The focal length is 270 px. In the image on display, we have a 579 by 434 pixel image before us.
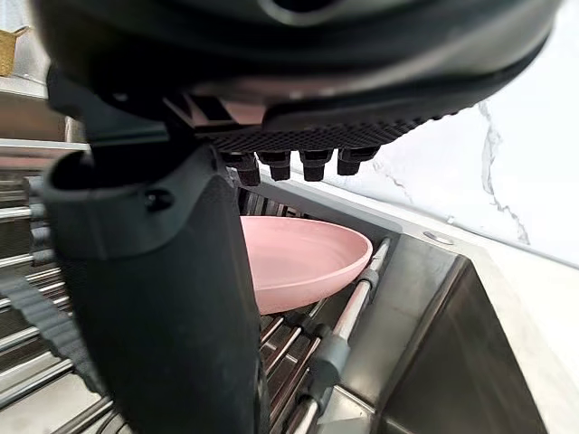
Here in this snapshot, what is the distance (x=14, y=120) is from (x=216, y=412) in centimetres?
69.4

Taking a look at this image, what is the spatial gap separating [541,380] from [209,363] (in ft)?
0.488

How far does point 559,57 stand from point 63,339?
55.7 centimetres

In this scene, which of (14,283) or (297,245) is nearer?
(14,283)

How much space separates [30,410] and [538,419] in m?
0.232

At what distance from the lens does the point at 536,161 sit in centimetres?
34.6

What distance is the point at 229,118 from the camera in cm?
5.5

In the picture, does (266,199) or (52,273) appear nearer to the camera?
(52,273)

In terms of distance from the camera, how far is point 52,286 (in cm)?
19.4

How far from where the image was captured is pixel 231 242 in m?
0.061

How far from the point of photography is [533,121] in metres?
0.340

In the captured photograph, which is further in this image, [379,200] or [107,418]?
[379,200]

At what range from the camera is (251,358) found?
0.068m

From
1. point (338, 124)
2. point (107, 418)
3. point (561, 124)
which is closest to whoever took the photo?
point (338, 124)

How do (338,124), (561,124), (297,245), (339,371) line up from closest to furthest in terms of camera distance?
(338,124) < (339,371) < (297,245) < (561,124)

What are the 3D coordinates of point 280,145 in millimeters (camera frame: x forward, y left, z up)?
(76, 4, 21)

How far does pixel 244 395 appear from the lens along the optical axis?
6.7 centimetres

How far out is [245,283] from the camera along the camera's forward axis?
0.067m

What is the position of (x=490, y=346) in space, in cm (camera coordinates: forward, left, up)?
(16.0, -11.5, -7.3)

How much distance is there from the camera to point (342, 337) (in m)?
0.111

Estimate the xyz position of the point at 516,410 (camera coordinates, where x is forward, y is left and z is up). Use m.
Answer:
(0.118, -0.097, -0.083)

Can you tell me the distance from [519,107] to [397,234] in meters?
0.248

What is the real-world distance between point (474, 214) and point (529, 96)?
0.525ft
